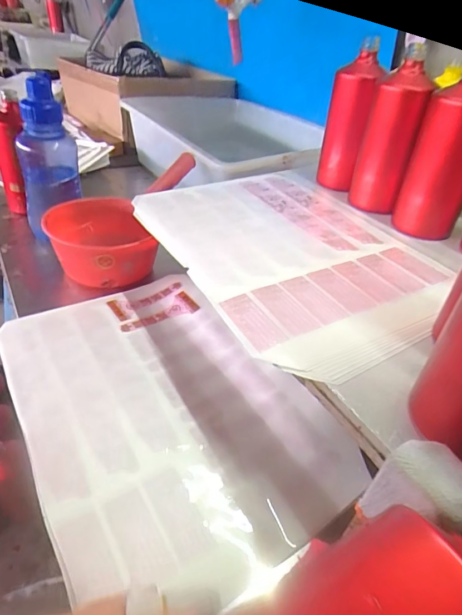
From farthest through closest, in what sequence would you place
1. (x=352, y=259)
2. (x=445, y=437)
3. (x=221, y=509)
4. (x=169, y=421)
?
(x=352, y=259) > (x=169, y=421) > (x=221, y=509) > (x=445, y=437)

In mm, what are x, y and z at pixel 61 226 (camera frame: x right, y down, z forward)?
(-273, -132, 623)

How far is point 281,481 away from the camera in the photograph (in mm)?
361

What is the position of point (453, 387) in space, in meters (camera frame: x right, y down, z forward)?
(0.147, 0.053, 0.255)

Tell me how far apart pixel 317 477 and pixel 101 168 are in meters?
0.877

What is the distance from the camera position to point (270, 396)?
42.8 centimetres

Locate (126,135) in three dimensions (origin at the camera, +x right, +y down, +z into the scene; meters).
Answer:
(-0.297, -0.489, 1.099)

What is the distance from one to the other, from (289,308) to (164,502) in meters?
0.213

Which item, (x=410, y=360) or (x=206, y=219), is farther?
(x=206, y=219)

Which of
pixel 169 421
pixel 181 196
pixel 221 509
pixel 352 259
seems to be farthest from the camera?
pixel 181 196

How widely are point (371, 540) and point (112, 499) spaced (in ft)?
0.738

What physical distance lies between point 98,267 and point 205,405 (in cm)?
26.1

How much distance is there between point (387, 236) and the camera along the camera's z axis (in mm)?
548

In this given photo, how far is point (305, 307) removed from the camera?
15.64 inches

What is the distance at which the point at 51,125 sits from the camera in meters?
0.572

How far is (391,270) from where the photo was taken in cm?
45.7

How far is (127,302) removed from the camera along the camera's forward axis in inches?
21.80

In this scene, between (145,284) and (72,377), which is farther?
(145,284)

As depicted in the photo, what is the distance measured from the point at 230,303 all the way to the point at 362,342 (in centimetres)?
13.2

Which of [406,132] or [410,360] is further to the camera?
[406,132]

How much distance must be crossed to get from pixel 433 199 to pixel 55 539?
22.01 inches

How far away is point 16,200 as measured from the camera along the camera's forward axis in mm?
735

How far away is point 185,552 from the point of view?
308 millimetres
